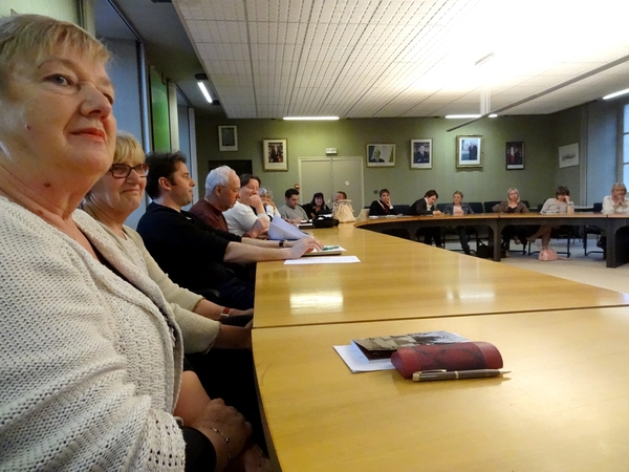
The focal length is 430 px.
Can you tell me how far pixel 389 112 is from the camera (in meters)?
9.51

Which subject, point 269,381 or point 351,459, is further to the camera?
point 269,381

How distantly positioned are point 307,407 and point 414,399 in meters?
0.16

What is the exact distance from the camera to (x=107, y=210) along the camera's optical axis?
5.21 ft

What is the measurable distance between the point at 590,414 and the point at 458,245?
9652mm

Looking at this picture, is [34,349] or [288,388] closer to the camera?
[34,349]

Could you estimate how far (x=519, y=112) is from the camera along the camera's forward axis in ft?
33.3

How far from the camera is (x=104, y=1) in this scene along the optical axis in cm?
452

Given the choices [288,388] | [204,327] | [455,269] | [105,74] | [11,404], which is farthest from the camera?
[455,269]

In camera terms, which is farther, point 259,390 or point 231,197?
point 231,197

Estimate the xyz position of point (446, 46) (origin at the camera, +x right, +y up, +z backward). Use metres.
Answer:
(1.62, 2.33, -5.25)

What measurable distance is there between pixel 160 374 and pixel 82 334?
0.24m

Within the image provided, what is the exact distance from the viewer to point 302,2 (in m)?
4.10

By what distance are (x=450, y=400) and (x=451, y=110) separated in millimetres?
9737

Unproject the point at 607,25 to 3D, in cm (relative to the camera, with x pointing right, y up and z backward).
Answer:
(338, 242, -493)

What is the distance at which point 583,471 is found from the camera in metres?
0.47

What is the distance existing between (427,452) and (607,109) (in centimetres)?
1114

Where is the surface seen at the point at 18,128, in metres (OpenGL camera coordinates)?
(-0.50, 0.18, -0.72)

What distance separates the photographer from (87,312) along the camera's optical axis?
0.63 m

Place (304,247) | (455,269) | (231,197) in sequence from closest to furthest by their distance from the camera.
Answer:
(455,269) < (304,247) < (231,197)

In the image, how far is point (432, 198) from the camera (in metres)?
8.05

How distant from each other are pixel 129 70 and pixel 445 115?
23.6 feet

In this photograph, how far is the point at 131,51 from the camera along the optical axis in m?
5.56
